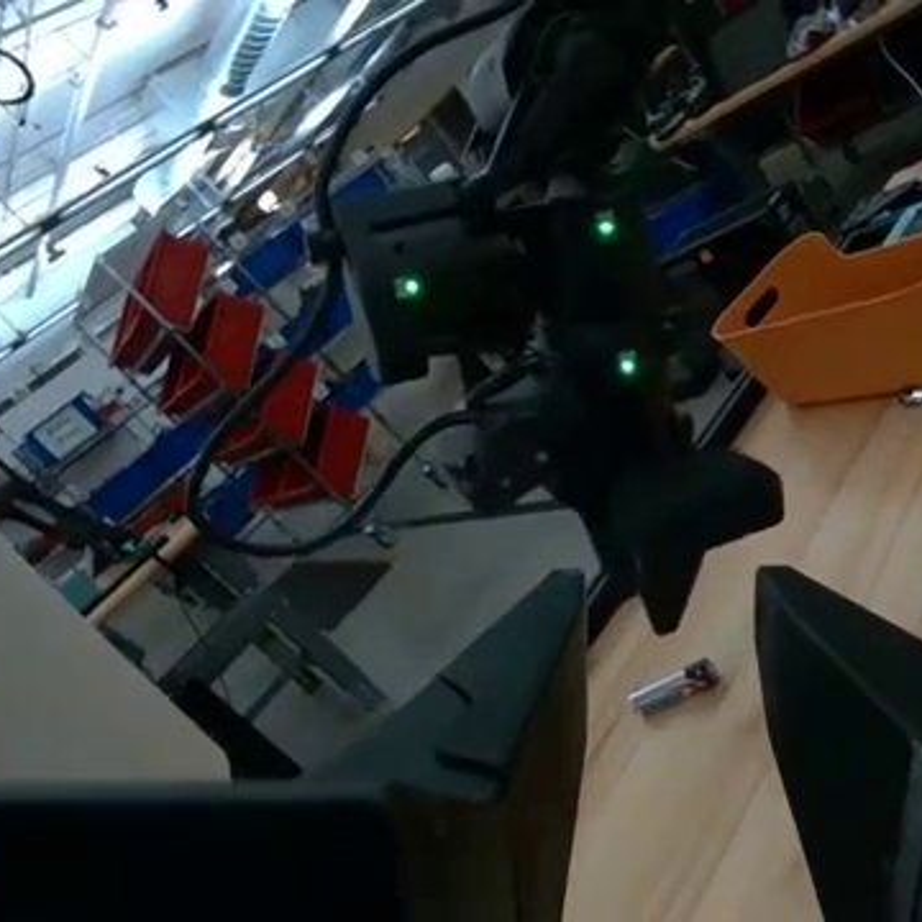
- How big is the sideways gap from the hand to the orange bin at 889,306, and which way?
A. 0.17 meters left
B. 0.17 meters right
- B. 0.17 meters right
